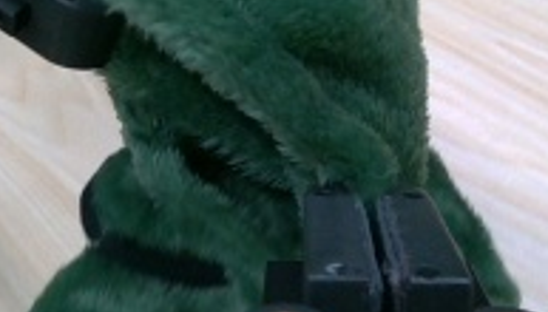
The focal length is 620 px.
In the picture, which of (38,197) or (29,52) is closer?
(38,197)

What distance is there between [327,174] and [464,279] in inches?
1.52

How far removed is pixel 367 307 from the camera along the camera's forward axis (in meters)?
0.075

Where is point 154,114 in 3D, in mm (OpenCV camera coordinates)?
(-27, -9, 144)

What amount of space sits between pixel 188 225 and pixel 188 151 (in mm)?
20

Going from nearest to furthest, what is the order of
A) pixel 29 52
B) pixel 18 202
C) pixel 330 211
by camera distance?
pixel 330 211 < pixel 18 202 < pixel 29 52

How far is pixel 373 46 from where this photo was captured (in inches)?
4.99

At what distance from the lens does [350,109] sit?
12.0cm

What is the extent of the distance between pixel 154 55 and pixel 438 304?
9.2 centimetres

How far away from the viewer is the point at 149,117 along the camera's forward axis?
0.145 metres

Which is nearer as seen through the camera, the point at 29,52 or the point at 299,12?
the point at 299,12

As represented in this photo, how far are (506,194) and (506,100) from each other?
5.3 cm

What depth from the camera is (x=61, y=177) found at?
0.271 meters

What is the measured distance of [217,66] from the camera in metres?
0.109

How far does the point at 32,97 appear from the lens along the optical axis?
0.308 metres

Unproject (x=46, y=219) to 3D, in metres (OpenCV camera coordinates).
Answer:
(-0.093, 0.027, 0.258)

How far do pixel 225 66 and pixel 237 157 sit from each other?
27 millimetres

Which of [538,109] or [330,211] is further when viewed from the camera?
[538,109]

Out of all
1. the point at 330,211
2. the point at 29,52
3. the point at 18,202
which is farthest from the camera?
the point at 29,52

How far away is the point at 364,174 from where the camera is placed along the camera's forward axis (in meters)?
0.108

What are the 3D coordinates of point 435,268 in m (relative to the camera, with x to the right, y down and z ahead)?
(0.020, 0.014, 0.075)

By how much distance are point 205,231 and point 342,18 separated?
4.9 cm

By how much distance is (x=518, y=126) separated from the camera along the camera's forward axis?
264 mm
